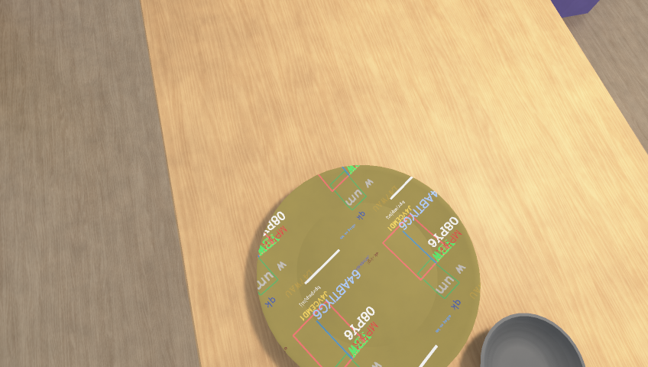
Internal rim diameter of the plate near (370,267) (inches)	8.9
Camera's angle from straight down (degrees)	23
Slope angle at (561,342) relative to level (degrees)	58
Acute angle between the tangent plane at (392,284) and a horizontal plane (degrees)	0
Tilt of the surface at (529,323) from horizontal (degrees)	55
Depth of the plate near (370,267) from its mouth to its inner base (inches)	0.5
